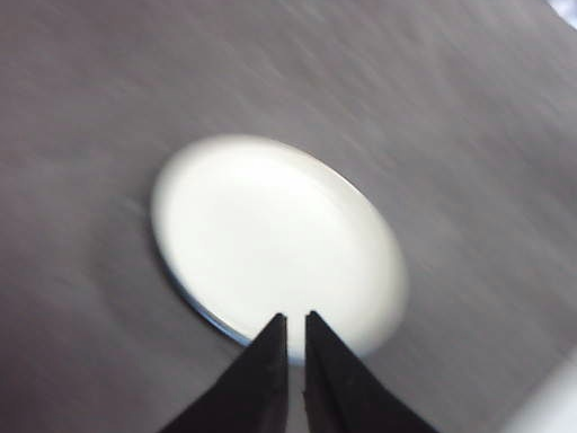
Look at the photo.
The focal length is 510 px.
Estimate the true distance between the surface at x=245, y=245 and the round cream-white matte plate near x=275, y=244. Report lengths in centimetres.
2.8 cm
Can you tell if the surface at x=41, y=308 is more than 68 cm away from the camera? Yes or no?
No
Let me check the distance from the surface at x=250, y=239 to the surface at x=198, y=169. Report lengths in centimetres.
8.5 cm
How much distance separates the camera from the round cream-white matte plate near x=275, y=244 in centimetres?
45.3 cm
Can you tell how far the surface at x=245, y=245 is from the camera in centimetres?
44.4 cm
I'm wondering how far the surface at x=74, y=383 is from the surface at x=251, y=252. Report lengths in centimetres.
16.7 cm
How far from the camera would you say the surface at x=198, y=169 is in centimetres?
47.5 cm
